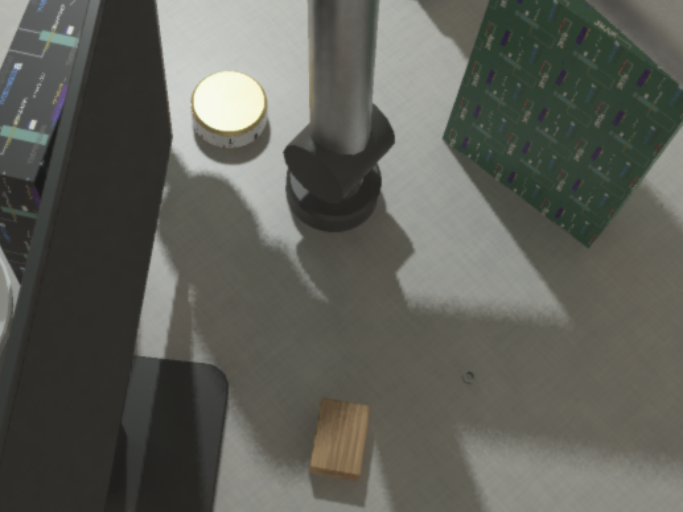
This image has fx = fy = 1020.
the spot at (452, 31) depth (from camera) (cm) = 122.6
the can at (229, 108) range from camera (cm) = 111.3
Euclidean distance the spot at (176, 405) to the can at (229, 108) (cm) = 33.2
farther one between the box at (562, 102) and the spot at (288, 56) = spot at (288, 56)
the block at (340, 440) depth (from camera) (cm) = 98.1
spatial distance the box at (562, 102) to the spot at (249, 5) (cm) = 43.3
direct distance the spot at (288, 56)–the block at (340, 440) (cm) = 46.6
